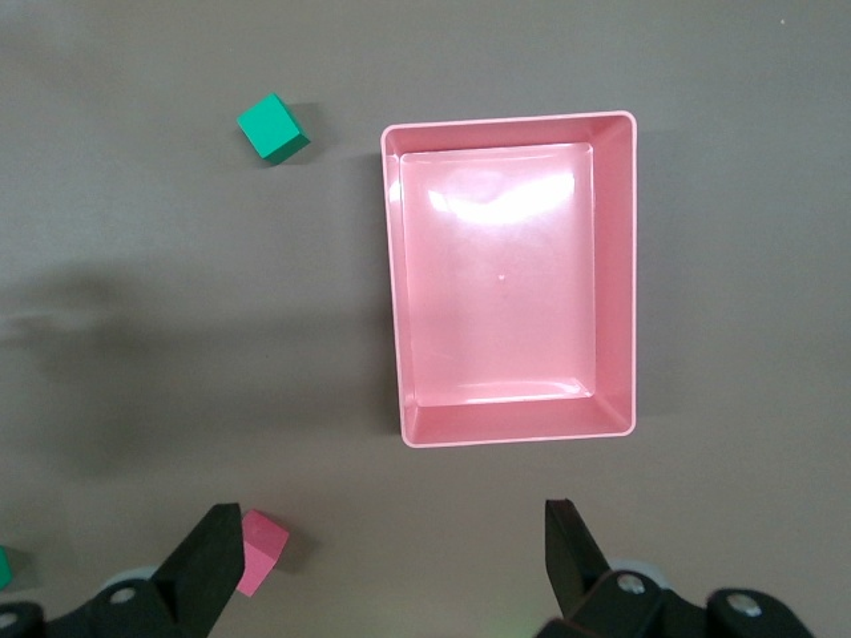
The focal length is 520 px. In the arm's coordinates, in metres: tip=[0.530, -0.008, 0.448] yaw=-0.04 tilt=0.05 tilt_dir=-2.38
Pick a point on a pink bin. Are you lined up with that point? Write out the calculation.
Pink bin: pixel (505, 124)
Where the gripper would land: (428, 314)
Error right in the picture ≈ 0.078 m
Error up in the picture ≈ 0.196 m
Picture right, in the arm's axes = (cos(yaw), sin(yaw)) = (cos(-0.04), sin(-0.04)) = (0.999, -0.040)
Picture up, in the arm's axes = (-sin(yaw), cos(yaw)) = (0.040, 0.999)
Move = error right × picture right + error up × picture up = 0.078 × (0.999, -0.040) + 0.196 × (0.040, 0.999) = (0.086, 0.193) m
Target = tip + move = (0.530, -0.008) + (0.086, 0.193) = (0.616, 0.185) m
Length of the move = √(0.086² + 0.193²) = 0.211 m
Lined up (within 0.02 m)? 0.211 ≥ 0.02, so no
